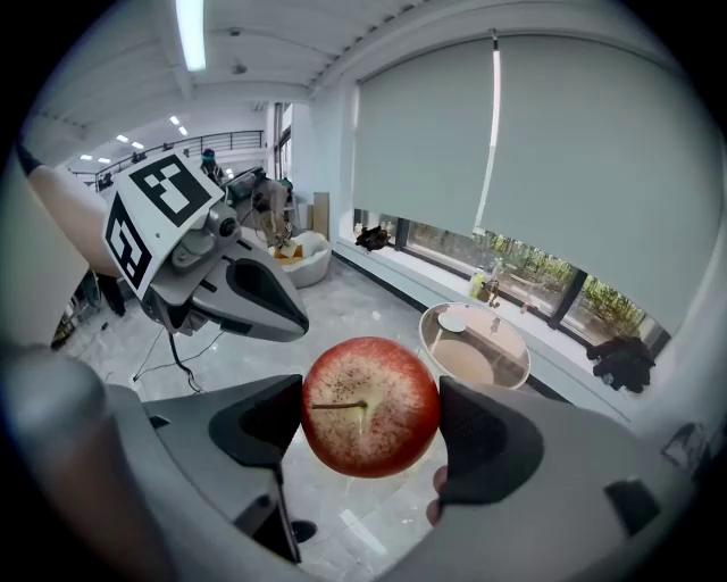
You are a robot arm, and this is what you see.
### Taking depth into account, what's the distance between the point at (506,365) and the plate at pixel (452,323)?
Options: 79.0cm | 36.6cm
36.6cm

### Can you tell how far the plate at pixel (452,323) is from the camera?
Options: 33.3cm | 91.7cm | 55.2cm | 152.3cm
91.7cm

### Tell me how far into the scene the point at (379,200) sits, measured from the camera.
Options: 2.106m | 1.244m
2.106m

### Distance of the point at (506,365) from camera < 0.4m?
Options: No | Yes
No

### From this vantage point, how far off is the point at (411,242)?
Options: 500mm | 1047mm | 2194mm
2194mm

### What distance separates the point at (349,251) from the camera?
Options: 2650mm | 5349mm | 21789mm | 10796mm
2650mm

